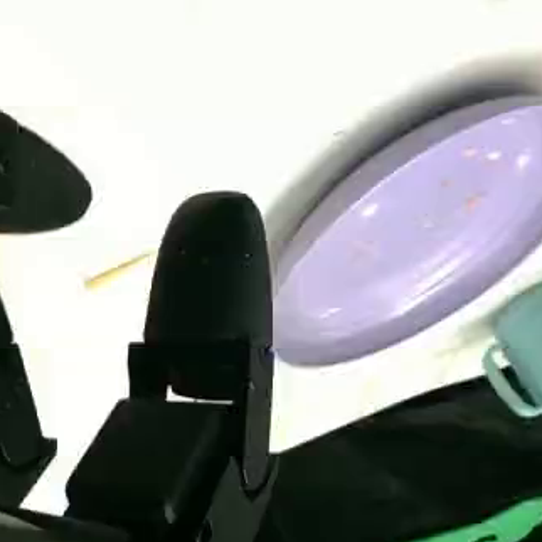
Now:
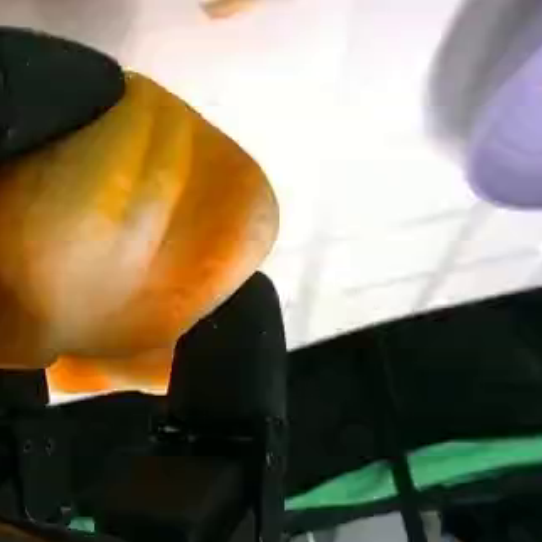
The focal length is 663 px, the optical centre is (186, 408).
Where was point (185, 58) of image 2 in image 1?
[73, 308]
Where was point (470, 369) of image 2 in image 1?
[340, 496]
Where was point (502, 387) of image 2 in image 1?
[370, 507]
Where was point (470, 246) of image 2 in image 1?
[299, 395]
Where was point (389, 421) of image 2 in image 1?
out of view
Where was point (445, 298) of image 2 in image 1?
[295, 438]
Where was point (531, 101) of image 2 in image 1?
[299, 300]
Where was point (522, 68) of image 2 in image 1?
[281, 288]
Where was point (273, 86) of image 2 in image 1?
[131, 315]
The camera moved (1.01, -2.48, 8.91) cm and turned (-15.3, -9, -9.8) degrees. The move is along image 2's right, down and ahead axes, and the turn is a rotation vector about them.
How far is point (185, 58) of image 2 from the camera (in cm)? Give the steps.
In image 1: (73, 308)
Lens distortion: too large to triangulate
Estimated depth ≈ 19.5 cm
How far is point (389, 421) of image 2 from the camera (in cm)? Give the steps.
In image 1: out of view, so can't triangulate
Estimated depth ≈ 83.7 cm
